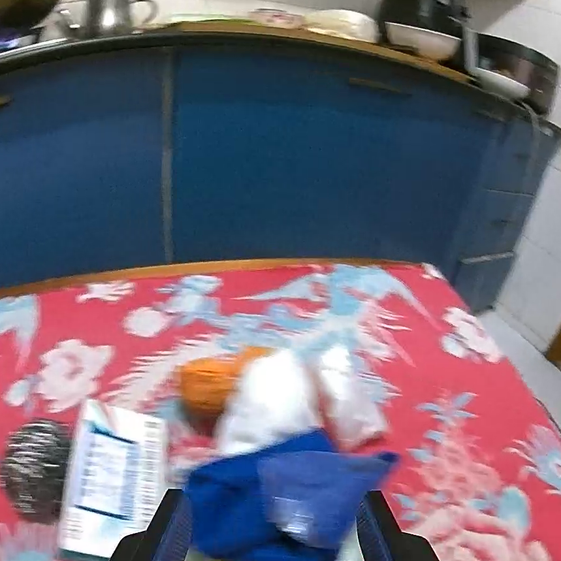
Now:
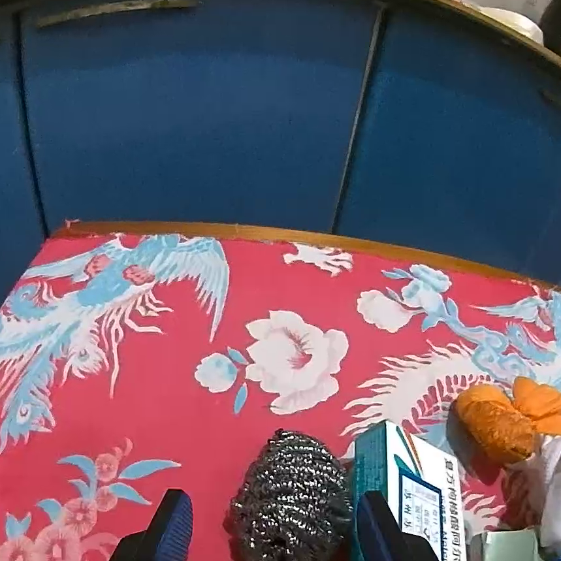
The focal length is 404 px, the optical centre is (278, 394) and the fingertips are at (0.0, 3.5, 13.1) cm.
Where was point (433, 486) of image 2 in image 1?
[126, 439]
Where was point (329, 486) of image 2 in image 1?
[50, 452]
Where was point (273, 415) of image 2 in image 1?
[49, 413]
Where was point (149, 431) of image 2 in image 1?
out of view
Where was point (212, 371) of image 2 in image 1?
[16, 392]
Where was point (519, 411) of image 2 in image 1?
[229, 374]
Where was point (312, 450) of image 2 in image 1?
[40, 432]
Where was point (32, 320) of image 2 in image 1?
out of view
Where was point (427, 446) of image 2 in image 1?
[130, 413]
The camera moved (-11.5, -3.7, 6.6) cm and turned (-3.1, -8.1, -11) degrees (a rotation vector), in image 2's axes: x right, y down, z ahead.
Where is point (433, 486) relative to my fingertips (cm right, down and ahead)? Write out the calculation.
Match in image 1: (126, 439)
Lens distortion: too large to triangulate
Depth ≈ 15.0 cm
Right of the camera ≈ 6.2 cm
Down from the camera ≈ 3.7 cm
Offset = (right, down, depth) - fingertips = (6.2, 3.7, 15.0) - (0.0, 3.5, 13.1) = (6.2, 0.2, 1.9) cm
Would the fingertips close on that exact spot? no
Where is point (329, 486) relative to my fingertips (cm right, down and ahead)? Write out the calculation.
Match in image 1: (50, 452)
Lens distortion: too large to triangulate
Depth ≈ 13.6 cm
Right of the camera = (x - centre x) · depth / focal length = (329 - 278) · 13.6 / 404 = 1.7 cm
Down from the camera = (y - centre y) · depth / focal length = (486 - 394) · 13.6 / 404 = 3.1 cm
Offset = (right, down, depth) - fingertips = (1.7, 3.1, 13.6) - (0.0, 3.5, 13.1) = (1.7, -0.4, 0.5) cm
Would the fingertips close on that exact spot? maybe
